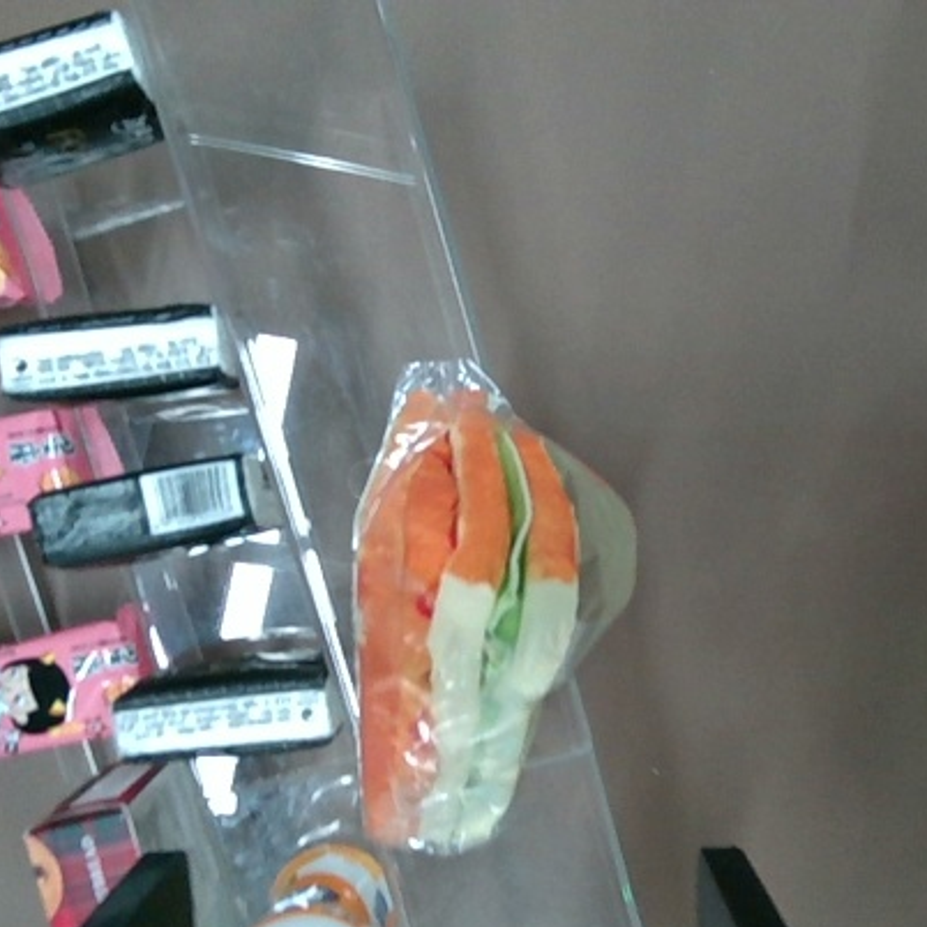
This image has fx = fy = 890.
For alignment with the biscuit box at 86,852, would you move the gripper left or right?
Left.
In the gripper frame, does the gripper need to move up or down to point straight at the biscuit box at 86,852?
Down.
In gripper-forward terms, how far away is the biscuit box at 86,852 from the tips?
17.2 centimeters.
